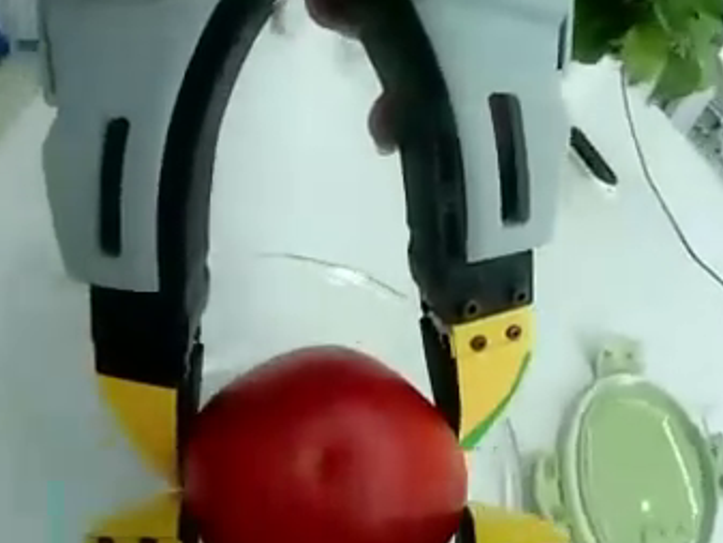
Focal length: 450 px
Query: does the surface at <243, 134> sit further than 20 centimetres away from the lens
Yes or no?
Result: Yes.
Query: What distance is there between the surface at <63, 185> and the surface at <226, 222> (cm)?
Result: Just about 20.8 centimetres.
Query: what depth is the surface at <63, 185> at
Report lengths in cm.
Result: About 7.3 centimetres.
Query: Estimate how far from the lens the surface at <492, 56> is. Report lengths in cm.
Result: Looks like 7.5 centimetres.
Query: What's the camera's distance to the surface at <638, 468> (cm)?
Result: That's 24.2 centimetres.
